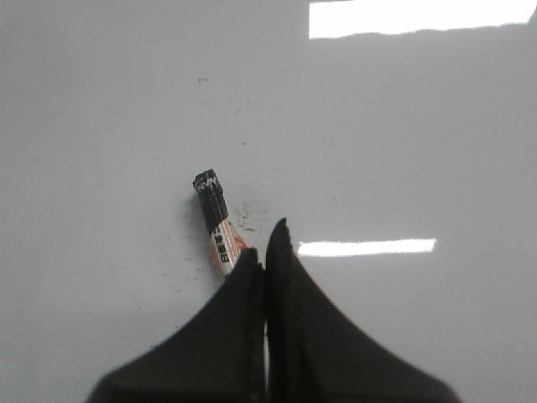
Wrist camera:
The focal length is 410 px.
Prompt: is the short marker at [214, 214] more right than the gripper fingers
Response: no

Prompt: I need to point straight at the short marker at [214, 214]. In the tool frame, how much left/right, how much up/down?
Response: left 4cm, then down 6cm

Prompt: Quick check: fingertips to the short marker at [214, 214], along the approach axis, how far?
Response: 19cm

